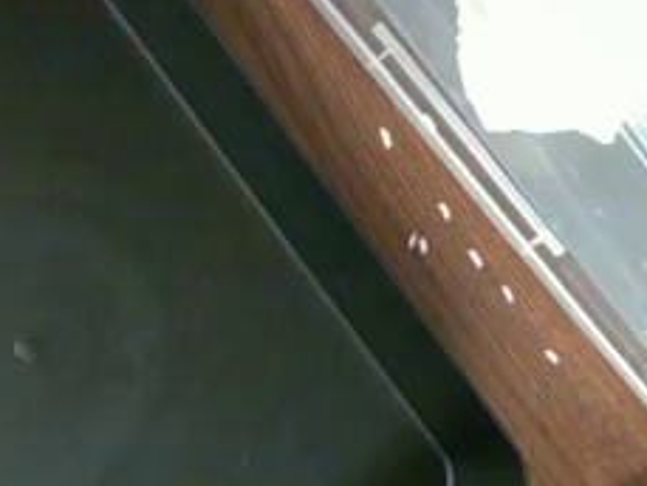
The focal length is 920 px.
depth from camera for point (x=374, y=289)
1: 29.9 cm 2: 19.7 cm
1

What's the z-distance of point (x=360, y=159) from the camera?
1: 32.4 cm 2: 20.4 cm
1

What's the depth to point (x=244, y=128)?
1: 14.2 cm 2: 30.0 cm
2

Depth to point (x=558, y=77), please.
1: 59.1 cm 2: 17.0 cm 3: 31.7 cm 4: 110.3 cm
3

So how far away from us is point (x=430, y=312) in this picture?
1: 32.2 cm 2: 81.4 cm 3: 20.2 cm 4: 51.2 cm
1

Tell me the distance from the camera to point (x=430, y=363).
1: 29.5 cm 2: 60.1 cm
1

what depth is point (x=199, y=207) at
1: 12.2 cm 2: 19.4 cm 3: 30.7 cm
3

